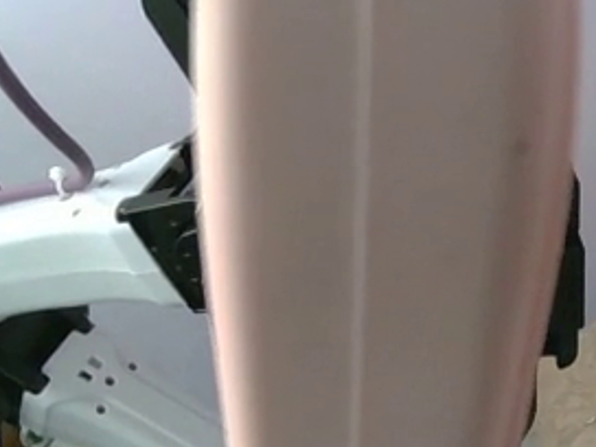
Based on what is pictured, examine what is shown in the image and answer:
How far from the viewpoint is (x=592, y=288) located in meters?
0.79

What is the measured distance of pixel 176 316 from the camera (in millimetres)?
866

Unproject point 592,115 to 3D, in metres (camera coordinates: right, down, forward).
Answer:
(0.251, -0.092, 0.716)

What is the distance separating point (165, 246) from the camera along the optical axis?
35.6cm

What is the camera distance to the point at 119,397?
50.8 centimetres

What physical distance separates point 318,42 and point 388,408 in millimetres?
22

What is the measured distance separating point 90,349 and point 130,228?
7.13 inches

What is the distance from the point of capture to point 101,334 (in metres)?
0.53

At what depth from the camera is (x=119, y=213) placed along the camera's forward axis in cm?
36.4

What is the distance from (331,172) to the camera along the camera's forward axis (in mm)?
46

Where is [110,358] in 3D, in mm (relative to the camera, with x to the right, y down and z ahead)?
(-111, 81, 520)

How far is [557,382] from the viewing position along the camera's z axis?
0.72 m

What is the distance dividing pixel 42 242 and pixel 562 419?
448 millimetres

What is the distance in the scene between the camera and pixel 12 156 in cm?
80.7

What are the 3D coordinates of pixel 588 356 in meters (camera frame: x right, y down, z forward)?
(0.248, 0.113, 0.711)
